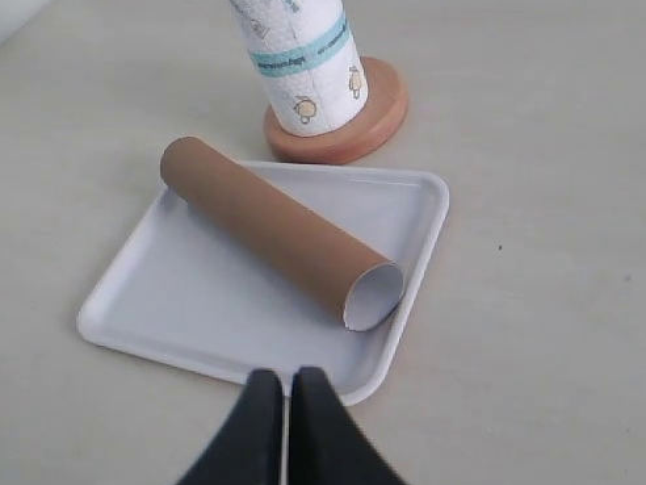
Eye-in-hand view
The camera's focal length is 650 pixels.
How far is the surface at <355, 437> from where the picture was taken?
Options: 9.2 cm | 5.8 cm | 14.7 cm | 23.5 cm
Answer: 9.2 cm
What distance is there between the surface at <645, 36> and the surface at <355, 437>?
Options: 110.5 cm | 53.2 cm | 229.5 cm | 476.7 cm
Answer: 53.2 cm
How far is the surface at <91, 63> from where the picture was taken?
Options: 165.2 cm | 233.4 cm | 82.7 cm | 116.9 cm
Answer: 82.7 cm
How much is the distance from the surface at <43, 323> to the surface at <605, 58>?
Options: 25.8 cm | 49.8 cm | 13.3 cm
Answer: 49.8 cm
